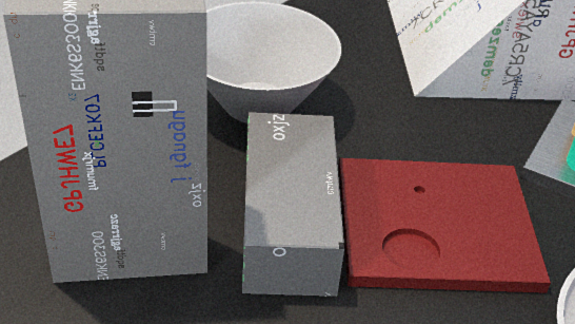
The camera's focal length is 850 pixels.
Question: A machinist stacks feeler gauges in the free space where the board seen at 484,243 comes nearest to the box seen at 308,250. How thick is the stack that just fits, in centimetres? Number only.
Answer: 0.6

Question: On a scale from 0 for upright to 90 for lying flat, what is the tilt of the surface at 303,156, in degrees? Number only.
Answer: 90

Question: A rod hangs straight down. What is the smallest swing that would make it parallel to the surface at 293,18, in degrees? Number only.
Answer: 28

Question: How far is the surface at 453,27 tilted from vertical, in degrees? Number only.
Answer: 38

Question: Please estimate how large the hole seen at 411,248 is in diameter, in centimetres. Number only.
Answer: 3.2

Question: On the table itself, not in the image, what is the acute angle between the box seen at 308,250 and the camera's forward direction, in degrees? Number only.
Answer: 4

